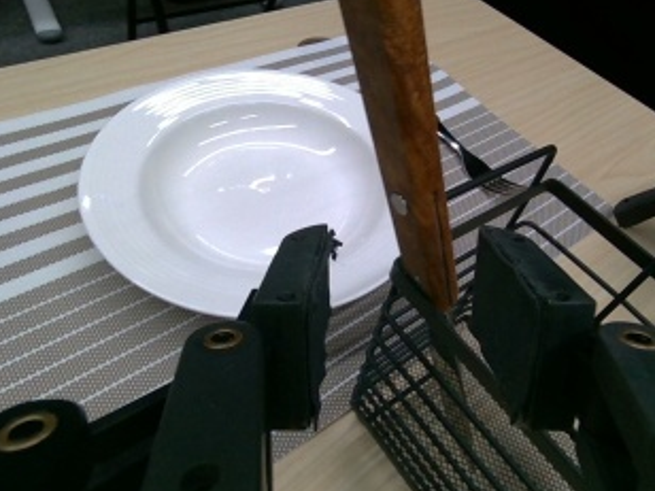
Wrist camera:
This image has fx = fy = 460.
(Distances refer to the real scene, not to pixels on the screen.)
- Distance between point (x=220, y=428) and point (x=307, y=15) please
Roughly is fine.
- 20 in
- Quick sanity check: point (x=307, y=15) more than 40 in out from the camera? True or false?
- false
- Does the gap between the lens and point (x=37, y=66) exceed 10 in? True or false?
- true
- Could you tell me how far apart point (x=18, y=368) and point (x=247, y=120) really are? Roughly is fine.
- 8 in
